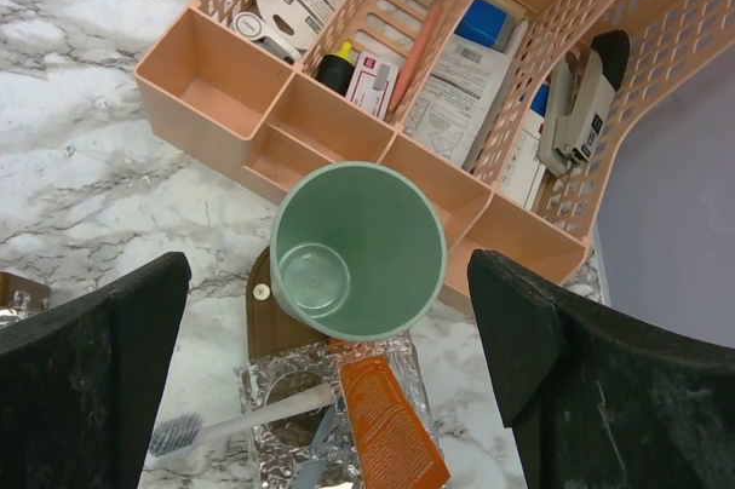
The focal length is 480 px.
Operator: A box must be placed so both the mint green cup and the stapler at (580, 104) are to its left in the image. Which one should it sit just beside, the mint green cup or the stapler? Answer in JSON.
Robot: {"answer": "the stapler"}
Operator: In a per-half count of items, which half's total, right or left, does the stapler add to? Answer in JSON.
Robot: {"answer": "right"}
